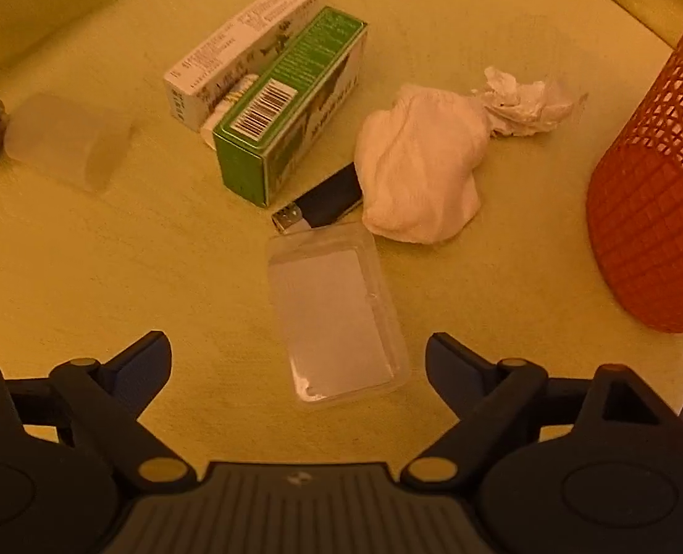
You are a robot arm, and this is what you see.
Is the white box at [241, 47] less than 100 mm away from where the picture was taken?
Nope.

Is the spot at [346, 96] less than 200 mm away from where the picture was taken?
Nope.

Is the white cloth wad at [420, 171] less than 100 mm away from where the picture was taken?
Nope.

Is the yellow blanket at [3, 235] less than 500 mm away from where the picture was taken?
Yep.

Is the green box at [293, 106] less than 400 mm away from where the picture was taken?
Yep.

Is the crumpled tissue at [525, 101] less than 340 mm away from where the picture was taken?
Yep.

Could you estimate how far the black USB stick at [321, 206] is from the camera? Use mm.
248 mm.

